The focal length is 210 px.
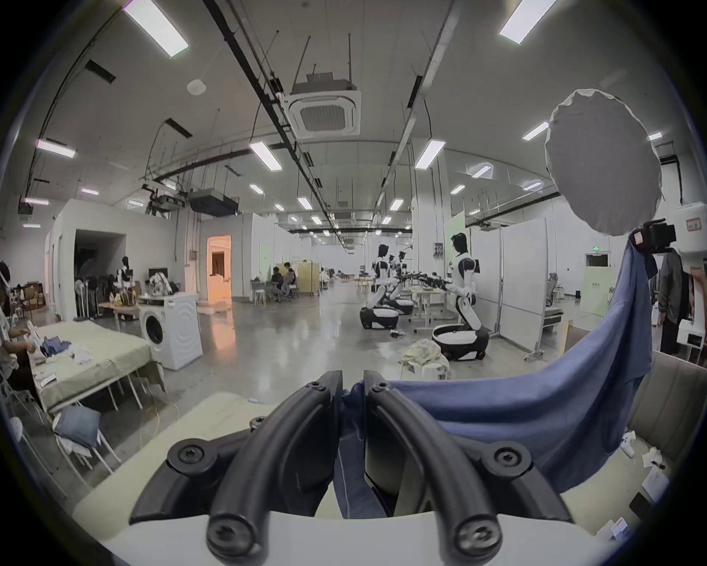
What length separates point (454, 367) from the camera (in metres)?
2.10

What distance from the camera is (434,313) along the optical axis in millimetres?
4889

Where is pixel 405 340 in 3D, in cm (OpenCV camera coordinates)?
(81.0, 88.2, 310.7)

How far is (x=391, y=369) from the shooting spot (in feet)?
7.27

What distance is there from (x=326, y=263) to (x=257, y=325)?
4.38 metres

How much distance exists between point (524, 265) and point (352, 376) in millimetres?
2702

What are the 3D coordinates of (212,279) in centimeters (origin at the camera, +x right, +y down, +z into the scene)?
(-521.0, -16.0, 658.1)

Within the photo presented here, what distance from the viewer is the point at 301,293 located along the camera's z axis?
25.287 ft

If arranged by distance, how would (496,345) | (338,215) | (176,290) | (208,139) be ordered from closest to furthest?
(176,290) < (496,345) < (208,139) < (338,215)

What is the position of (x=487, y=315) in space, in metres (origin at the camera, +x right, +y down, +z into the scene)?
(2.403, 0.565, 3.250)

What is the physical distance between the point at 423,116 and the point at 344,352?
230.89 inches

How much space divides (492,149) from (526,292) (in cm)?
574.9

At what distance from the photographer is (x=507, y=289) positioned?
269.4cm

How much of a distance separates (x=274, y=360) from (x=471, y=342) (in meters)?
2.41

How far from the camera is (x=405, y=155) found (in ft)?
19.60

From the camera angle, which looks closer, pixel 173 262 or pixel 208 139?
pixel 208 139

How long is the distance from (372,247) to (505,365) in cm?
660.5

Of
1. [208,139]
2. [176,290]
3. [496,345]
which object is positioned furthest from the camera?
[208,139]

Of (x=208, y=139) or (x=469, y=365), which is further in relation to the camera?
(x=208, y=139)

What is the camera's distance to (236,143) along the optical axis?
183.99 inches

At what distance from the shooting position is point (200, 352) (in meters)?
2.13

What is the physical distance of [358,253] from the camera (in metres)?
8.04
